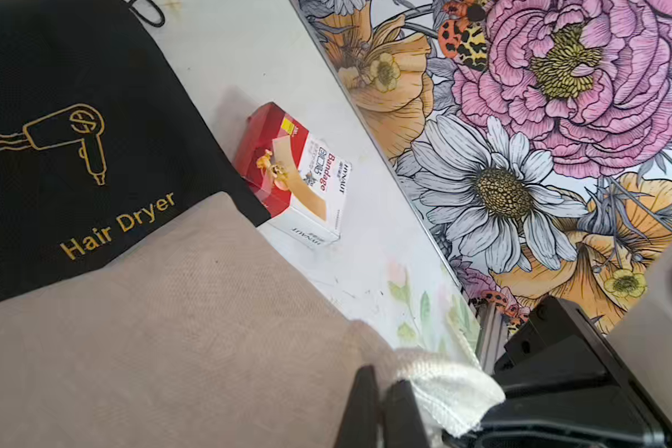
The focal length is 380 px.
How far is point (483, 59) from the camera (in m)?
0.599
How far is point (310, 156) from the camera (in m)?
0.451
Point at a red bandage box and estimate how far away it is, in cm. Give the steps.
Position in the image: (293, 171)
Edge pixels: (242, 139), (341, 217)
Span in pixels = sqrt((341 - 242)^2 + (217 - 139)^2) = 126 px
Physical span: about 13.9 cm
Depth = focal length * physical span / span in pixels = 380 * 13.9 / 126 = 41.9 cm
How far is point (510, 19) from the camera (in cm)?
55.9
